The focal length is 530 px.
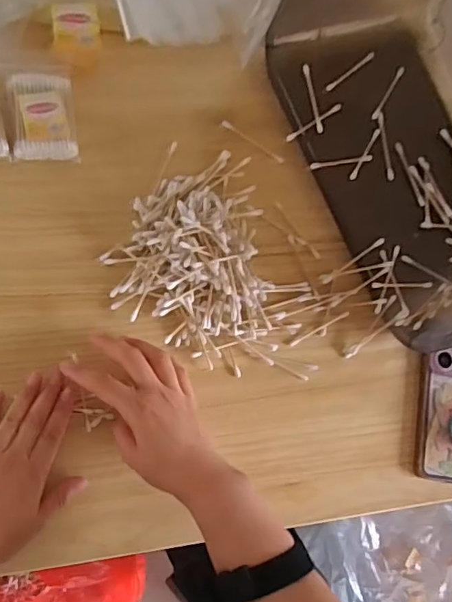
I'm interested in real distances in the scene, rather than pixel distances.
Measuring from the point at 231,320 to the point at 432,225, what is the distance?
0.25 meters

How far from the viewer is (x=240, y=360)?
1.732 feet

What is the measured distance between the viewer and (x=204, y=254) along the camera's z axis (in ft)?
1.69

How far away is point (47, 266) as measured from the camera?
1.631 ft

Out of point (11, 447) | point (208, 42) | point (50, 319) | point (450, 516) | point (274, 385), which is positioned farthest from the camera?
point (450, 516)

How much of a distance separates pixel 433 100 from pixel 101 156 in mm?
371

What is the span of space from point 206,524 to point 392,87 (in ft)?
1.68

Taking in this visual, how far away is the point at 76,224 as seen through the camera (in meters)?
0.52

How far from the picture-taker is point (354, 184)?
623 mm

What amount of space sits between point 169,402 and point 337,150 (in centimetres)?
32.9

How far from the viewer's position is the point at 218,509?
0.38 metres

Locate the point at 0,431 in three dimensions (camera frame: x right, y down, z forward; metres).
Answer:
(-0.190, 0.107, 0.412)

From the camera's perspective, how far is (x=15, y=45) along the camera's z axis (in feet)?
1.78

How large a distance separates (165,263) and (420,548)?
809 millimetres

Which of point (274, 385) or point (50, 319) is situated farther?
point (274, 385)

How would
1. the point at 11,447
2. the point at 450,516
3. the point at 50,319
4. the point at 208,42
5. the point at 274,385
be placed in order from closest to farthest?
the point at 11,447, the point at 50,319, the point at 274,385, the point at 208,42, the point at 450,516

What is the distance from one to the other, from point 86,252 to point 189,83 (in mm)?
199

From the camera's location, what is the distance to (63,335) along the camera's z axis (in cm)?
47.9

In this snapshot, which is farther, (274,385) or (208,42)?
(208,42)

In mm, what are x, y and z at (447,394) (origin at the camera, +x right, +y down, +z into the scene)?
(217, 104, 579)

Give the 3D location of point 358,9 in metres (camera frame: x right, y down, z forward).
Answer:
(0.128, -0.289, 0.727)

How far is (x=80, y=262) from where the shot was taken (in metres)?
0.51

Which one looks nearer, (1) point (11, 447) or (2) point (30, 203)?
(1) point (11, 447)
